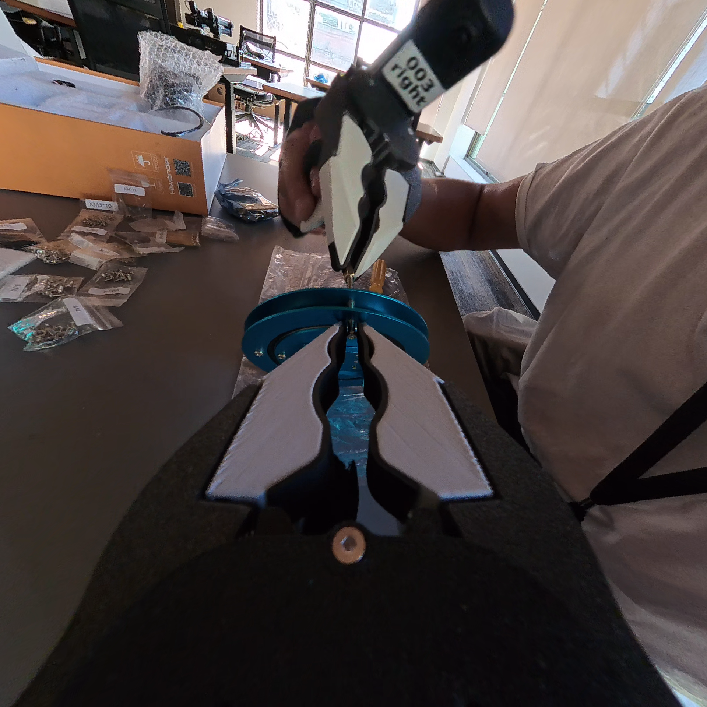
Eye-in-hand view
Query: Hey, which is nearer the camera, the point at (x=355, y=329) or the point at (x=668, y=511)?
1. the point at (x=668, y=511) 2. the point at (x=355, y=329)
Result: 2. the point at (x=355, y=329)
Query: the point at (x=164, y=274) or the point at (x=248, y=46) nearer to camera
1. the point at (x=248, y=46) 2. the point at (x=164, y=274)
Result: 2. the point at (x=164, y=274)
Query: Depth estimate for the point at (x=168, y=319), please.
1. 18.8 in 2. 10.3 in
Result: 2. 10.3 in
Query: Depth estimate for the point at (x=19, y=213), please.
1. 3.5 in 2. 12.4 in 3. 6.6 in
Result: 2. 12.4 in
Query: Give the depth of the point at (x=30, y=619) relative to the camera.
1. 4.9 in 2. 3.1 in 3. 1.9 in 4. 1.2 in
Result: 1. 4.9 in
